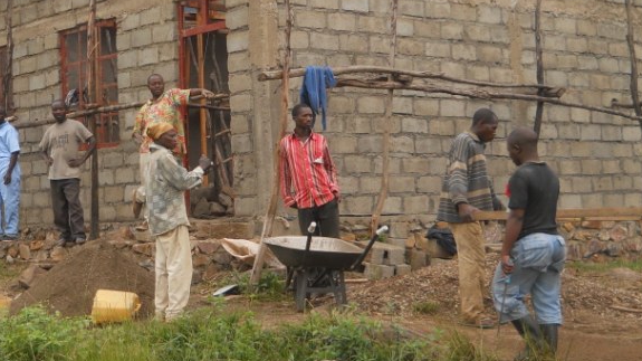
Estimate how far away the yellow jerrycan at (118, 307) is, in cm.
781.6
